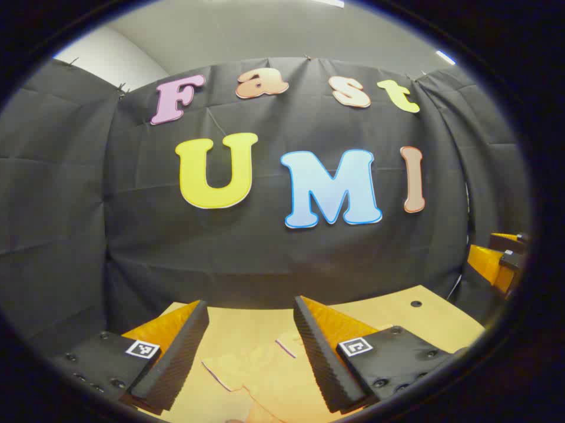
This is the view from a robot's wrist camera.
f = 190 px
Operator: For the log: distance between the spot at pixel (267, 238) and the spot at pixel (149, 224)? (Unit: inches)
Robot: 22.2 inches
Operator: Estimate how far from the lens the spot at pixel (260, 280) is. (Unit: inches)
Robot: 28.7 inches
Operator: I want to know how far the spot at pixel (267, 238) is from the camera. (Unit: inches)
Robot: 29.2 inches
